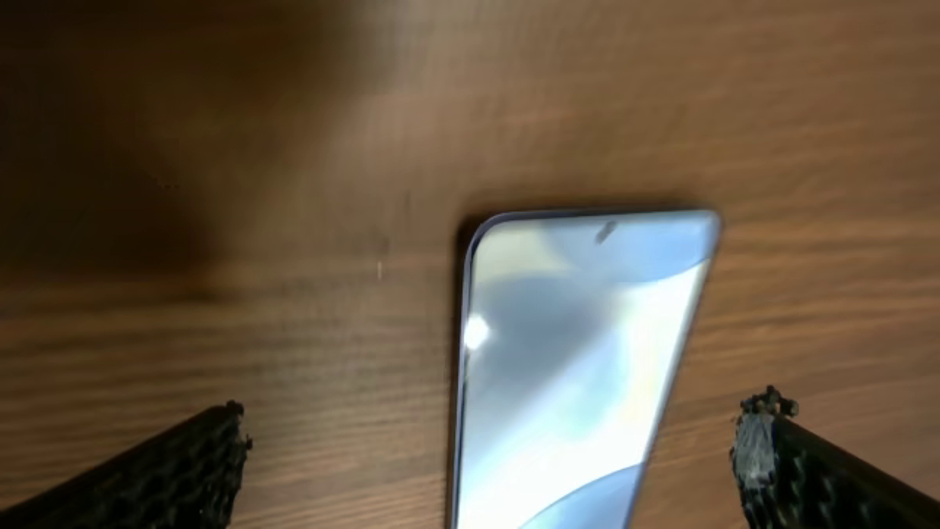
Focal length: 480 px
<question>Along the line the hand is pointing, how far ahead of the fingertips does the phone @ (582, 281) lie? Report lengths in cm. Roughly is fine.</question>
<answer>5 cm.</answer>
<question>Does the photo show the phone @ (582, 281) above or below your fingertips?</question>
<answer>Above.</answer>
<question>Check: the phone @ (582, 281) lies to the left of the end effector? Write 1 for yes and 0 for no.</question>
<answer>0</answer>
